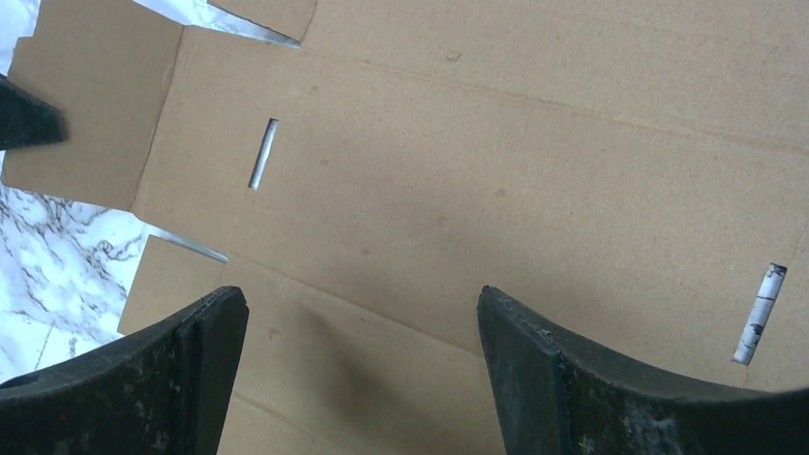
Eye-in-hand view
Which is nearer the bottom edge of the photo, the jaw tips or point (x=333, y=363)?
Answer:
Point (x=333, y=363) is nearer the bottom of the photo than the jaw tips.
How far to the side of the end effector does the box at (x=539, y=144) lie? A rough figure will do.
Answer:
Maybe 6 cm right.
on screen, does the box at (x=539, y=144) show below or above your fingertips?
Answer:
In the 2D image, the box at (x=539, y=144) is above the fingertips.
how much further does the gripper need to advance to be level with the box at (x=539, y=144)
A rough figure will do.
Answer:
4 cm in the pointing direction.
